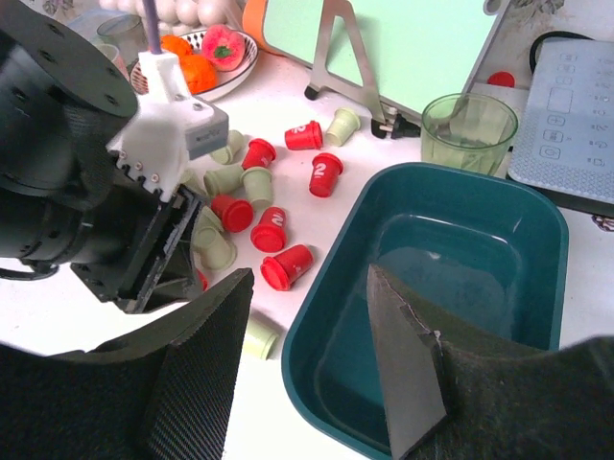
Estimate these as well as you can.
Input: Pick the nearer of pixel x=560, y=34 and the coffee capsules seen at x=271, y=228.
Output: The coffee capsules seen at x=271, y=228 is in front.
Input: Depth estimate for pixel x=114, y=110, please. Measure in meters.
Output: Depth: 0.168 meters.
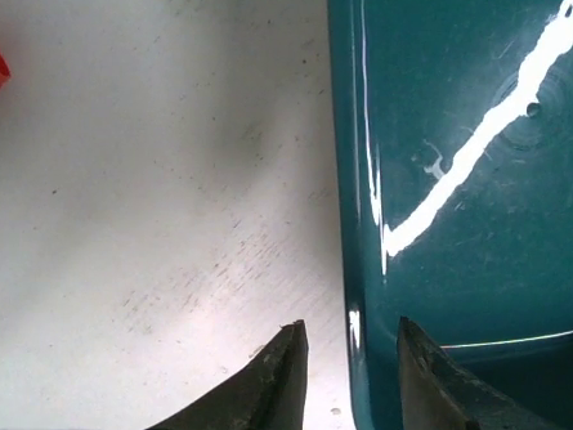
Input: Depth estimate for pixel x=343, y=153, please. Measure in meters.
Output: Depth: 0.185 meters.
